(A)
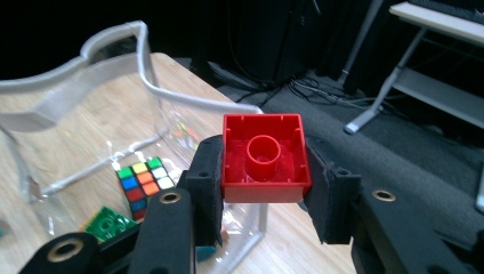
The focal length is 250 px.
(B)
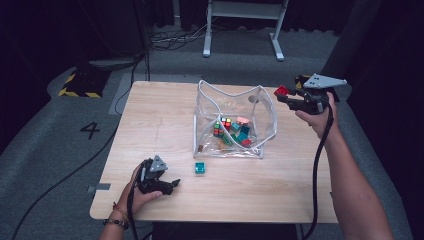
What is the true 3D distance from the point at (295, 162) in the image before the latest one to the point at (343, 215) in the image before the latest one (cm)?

about 3.1 cm

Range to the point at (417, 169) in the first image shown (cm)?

about 144.9 cm

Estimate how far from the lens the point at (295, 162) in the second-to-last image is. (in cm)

about 10.0 cm

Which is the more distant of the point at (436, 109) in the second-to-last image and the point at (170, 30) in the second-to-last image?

the point at (436, 109) in the second-to-last image

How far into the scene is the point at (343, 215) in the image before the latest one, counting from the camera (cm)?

about 7.3 cm

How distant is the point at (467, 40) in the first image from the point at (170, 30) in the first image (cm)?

about 147.4 cm

